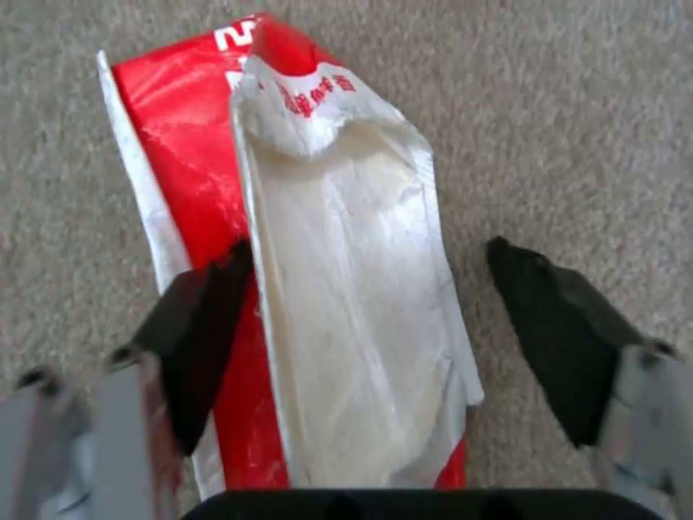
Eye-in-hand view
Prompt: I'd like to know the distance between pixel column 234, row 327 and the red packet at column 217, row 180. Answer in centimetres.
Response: Just about 3.9 cm.

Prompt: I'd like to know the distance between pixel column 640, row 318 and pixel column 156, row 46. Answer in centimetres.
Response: Just about 17.9 cm.

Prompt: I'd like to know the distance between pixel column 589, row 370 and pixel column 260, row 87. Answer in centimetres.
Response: Just about 10.9 cm.

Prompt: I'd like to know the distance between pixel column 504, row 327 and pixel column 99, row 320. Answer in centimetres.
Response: Just about 13.5 cm.

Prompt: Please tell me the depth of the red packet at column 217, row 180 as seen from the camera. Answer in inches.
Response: Estimated at 4.7 in.

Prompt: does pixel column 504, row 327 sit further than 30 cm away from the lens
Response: no

